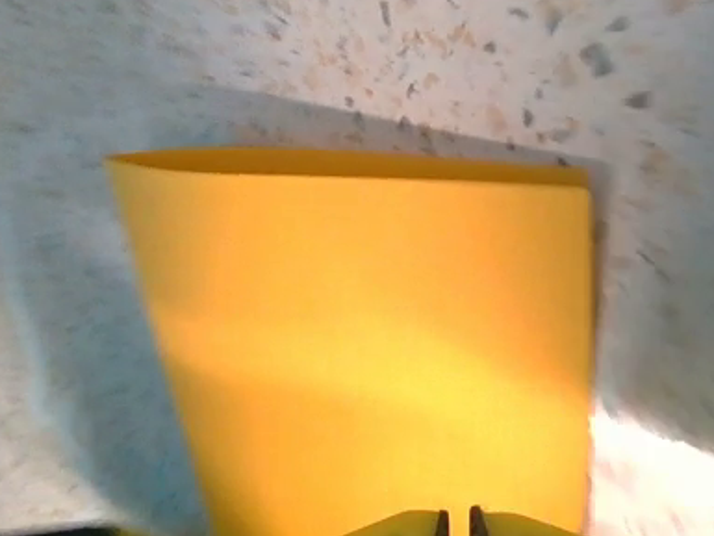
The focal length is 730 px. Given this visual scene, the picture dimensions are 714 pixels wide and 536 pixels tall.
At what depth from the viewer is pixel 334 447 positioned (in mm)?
138

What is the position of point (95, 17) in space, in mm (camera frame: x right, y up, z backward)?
(-56, 54, -164)

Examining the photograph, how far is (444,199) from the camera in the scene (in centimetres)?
10.6

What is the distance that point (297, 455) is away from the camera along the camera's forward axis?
0.15 metres

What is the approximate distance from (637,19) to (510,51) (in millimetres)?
18

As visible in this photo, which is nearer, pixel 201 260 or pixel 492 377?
pixel 492 377

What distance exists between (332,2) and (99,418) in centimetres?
14.7

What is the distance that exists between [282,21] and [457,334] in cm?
6.1

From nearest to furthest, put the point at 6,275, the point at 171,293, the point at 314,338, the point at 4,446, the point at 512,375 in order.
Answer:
1. the point at 512,375
2. the point at 314,338
3. the point at 171,293
4. the point at 6,275
5. the point at 4,446

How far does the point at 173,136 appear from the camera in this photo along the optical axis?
15.6 centimetres

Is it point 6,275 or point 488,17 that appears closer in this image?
point 488,17

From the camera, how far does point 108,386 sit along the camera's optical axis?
0.21 m

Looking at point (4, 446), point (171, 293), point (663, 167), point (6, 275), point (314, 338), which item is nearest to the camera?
point (663, 167)

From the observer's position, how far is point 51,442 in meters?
0.24

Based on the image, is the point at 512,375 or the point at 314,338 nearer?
the point at 512,375

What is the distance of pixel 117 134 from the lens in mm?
170

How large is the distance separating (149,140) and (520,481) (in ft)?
0.35

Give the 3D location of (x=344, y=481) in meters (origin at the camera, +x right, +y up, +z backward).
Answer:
(-0.002, -0.041, -0.140)

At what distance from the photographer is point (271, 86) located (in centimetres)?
13.3

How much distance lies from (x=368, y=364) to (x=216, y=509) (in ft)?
0.25

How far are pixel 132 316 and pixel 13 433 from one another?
0.355 feet

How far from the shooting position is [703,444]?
0.10m

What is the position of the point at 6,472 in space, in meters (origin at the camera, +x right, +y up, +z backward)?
(-0.127, -0.075, -0.280)
